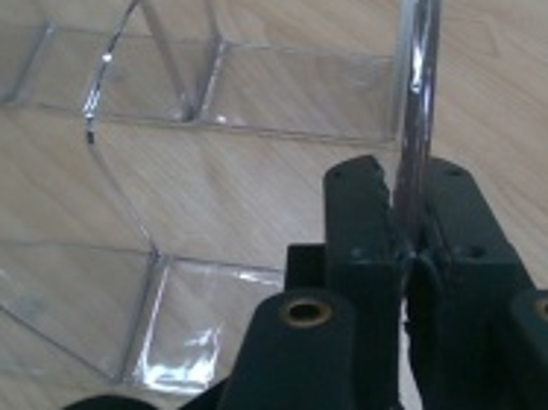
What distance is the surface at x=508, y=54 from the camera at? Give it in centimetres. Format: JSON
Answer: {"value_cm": 25.3}
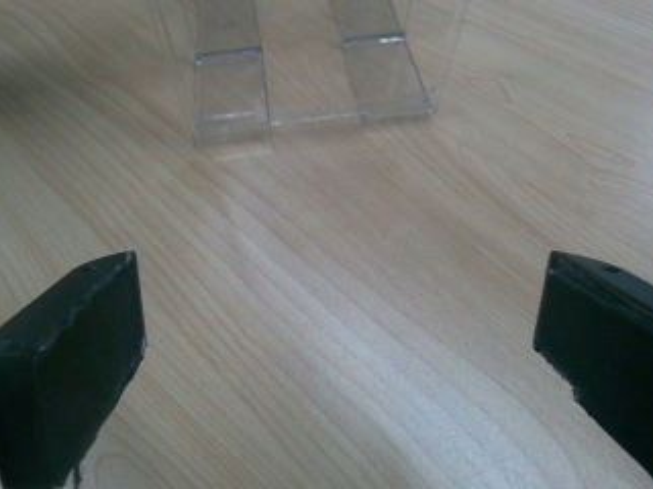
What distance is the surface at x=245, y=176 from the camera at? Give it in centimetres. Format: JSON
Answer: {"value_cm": 24.6}
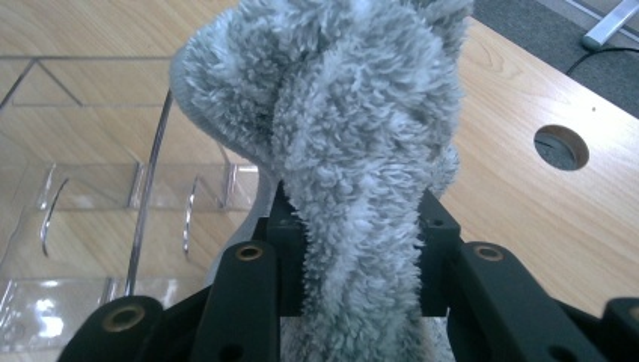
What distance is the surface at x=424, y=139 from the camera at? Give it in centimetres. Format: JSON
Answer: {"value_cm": 7.5}
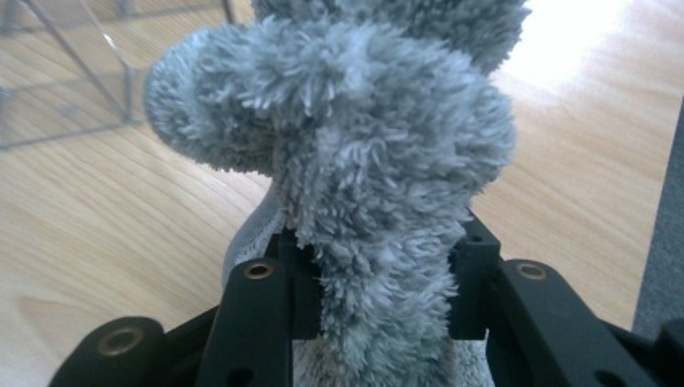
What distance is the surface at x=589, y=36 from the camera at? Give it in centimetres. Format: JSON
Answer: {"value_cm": 28.9}
